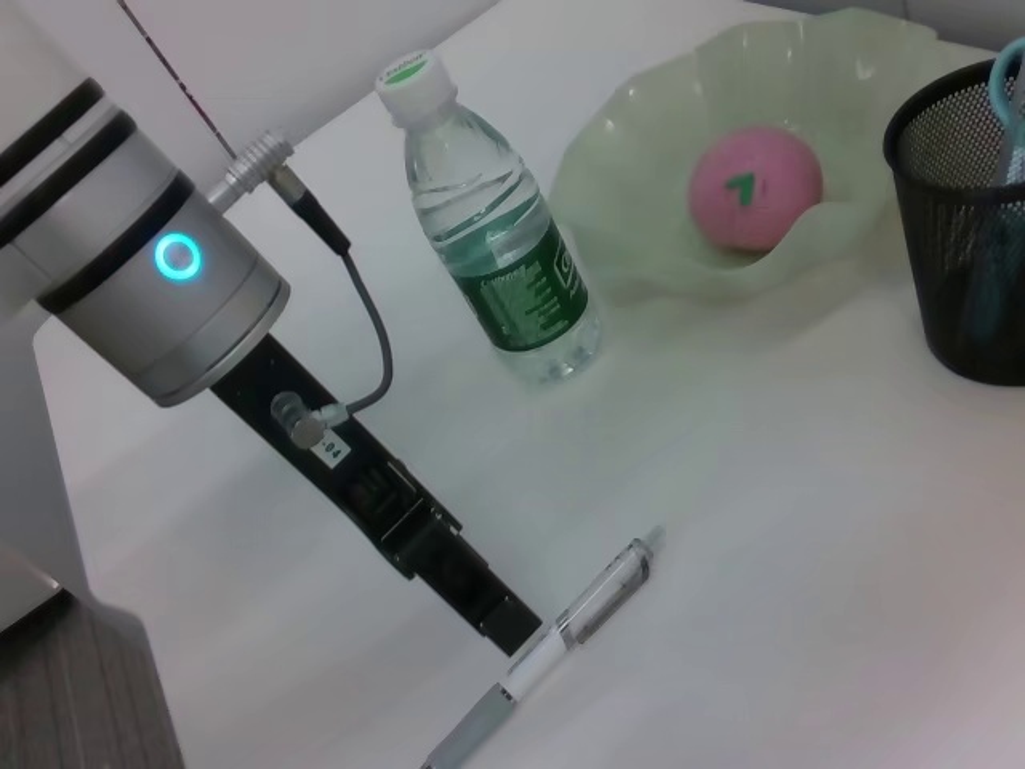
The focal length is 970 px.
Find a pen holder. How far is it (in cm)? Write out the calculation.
Location: (945, 140)
Endpoints: (935, 82), (1002, 383)
Span in pixels = √((1002 − 935)² + (383 − 82)²) = 308 px
Actual span ≈ 12.5 cm
Depth = focal length × actual span / span in pixels = 970 × 12.5 / 308 = 39.4 cm
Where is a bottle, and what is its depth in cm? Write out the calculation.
Location: (482, 209)
Endpoints: (393, 65), (579, 370)
Span in pixels = √((579 − 393)² + (370 − 65)²) = 357 px
Actual span ≈ 18.2 cm
Depth = focal length × actual span / span in pixels = 970 × 18.2 / 357 = 49.5 cm
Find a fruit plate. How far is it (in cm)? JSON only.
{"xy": [827, 79], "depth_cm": 56.2}
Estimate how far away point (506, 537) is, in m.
0.46
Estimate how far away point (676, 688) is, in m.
0.37
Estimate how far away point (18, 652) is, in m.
1.80
